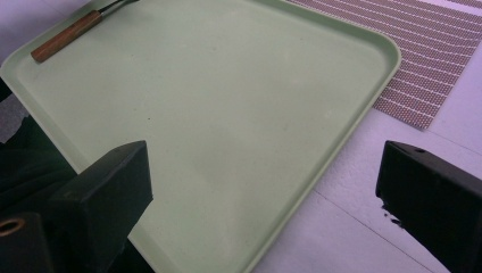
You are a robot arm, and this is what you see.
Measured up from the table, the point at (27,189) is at 18 mm.
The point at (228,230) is 0 mm above the table.
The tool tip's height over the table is 79 mm.
